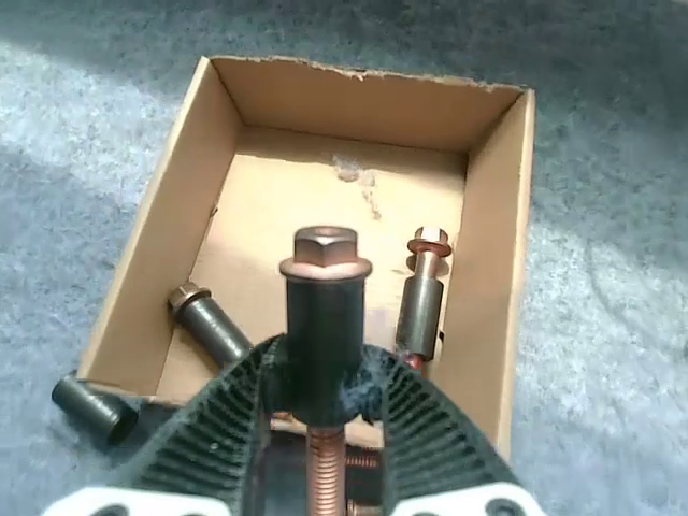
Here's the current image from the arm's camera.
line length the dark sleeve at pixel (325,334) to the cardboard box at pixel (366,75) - 6.0 inches
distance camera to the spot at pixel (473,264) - 8.2 inches
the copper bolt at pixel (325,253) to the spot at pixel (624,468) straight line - 6.7 inches
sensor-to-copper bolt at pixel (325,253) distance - 4.0 inches
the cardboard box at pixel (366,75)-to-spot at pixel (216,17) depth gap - 3.6 inches
